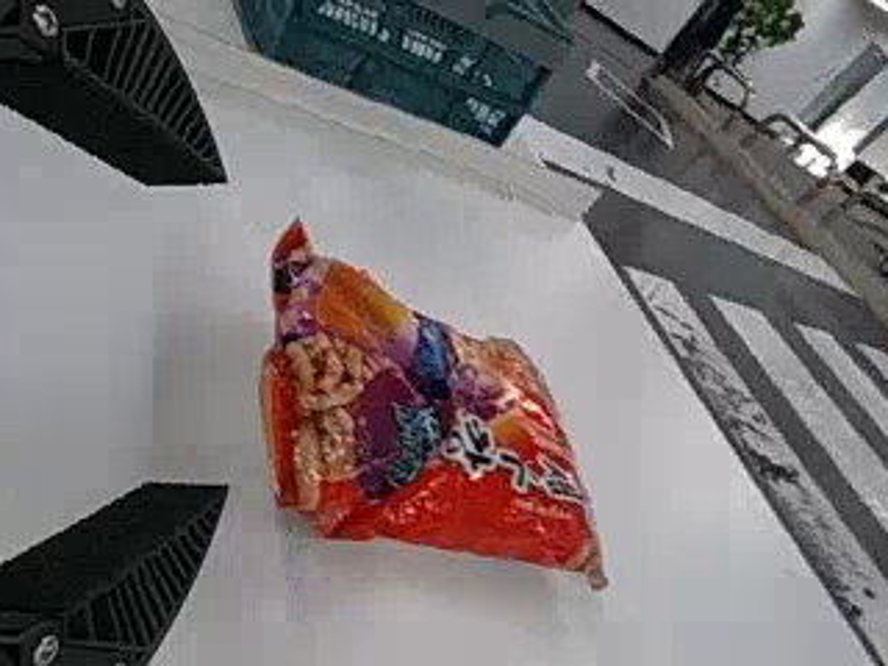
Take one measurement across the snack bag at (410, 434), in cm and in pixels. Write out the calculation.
Physical size ≈ 18.7 cm
Endpoints: (267, 354), (594, 537)
Size in pixels = √((594 − 267)² + (537 − 354)²) = 375 px
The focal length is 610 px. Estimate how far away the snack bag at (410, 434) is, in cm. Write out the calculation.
Depth = focal length × physical size / size in pixels = 610 × 18.7 / 375 = 30.4 cm
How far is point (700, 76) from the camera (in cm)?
804.0
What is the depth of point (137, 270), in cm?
33.2
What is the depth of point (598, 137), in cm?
437.2
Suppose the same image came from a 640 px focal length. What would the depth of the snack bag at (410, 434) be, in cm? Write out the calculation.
Depth = focal length × physical size / size in pixels = 640 × 18.7 / 375 = 31.9 cm
